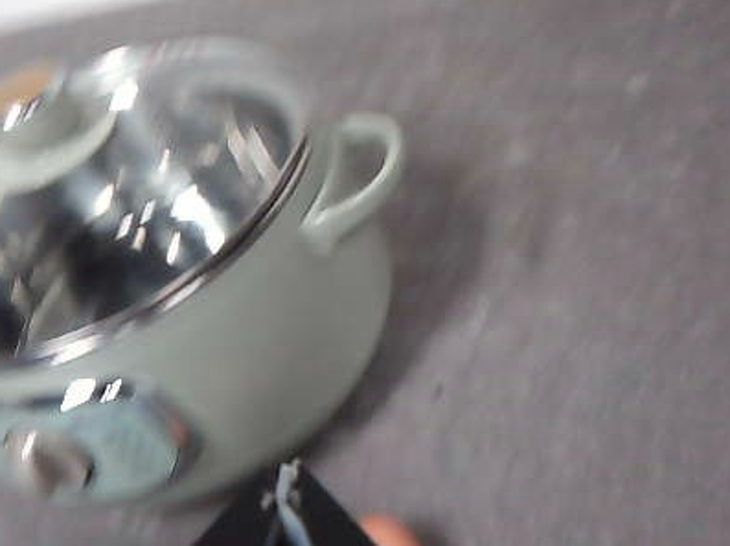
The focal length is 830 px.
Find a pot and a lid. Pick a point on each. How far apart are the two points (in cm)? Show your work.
Pot: at (148, 366), depth ≈ 33.4 cm
Lid: at (164, 193), depth ≈ 50.6 cm
Offset in the image plane ≈ 9.9 cm
Depth offset = 50.6 − 33.4 = 17.2 cm
Total distance = √(offset in the image plane² + depth offset²) = √(9.9² + 17.2²) = 19.8 cm
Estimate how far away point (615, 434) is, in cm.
36.9
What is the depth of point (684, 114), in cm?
48.7
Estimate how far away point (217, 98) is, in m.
0.455
